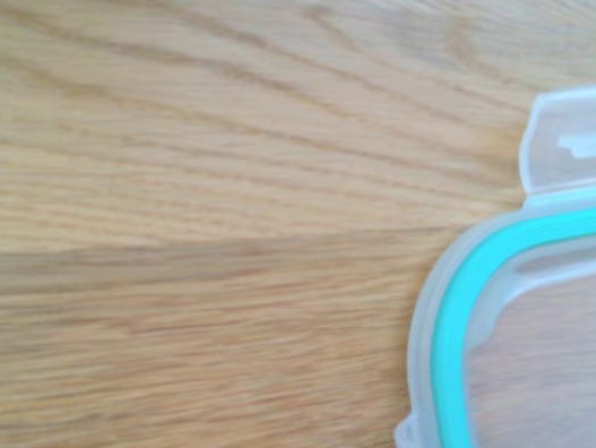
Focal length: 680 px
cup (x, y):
No cup visible
depth at the lid:
7 inches
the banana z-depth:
No banana in view
